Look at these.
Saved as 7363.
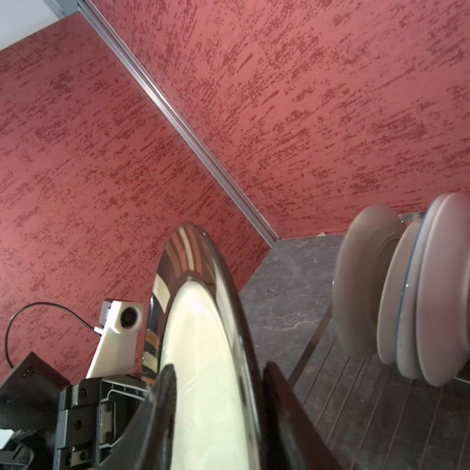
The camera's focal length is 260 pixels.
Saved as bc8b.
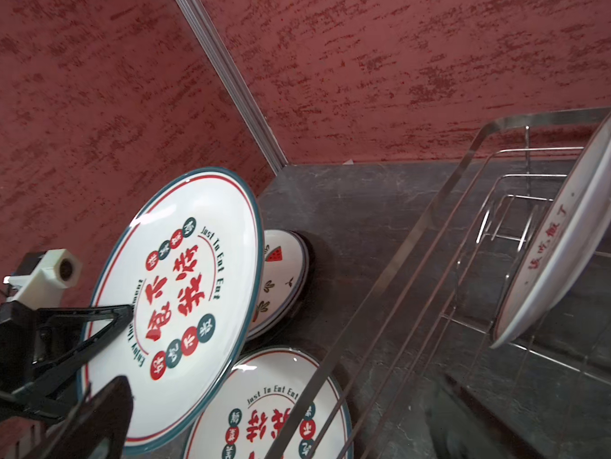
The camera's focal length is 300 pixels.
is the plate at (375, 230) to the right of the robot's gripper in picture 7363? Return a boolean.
true
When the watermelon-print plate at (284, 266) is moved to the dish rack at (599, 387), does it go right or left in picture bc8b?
right
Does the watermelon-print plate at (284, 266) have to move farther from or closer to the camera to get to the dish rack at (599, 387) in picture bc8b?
closer
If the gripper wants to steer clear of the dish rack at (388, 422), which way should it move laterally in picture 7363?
left
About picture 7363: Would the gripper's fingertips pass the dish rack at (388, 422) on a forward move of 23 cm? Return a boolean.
true
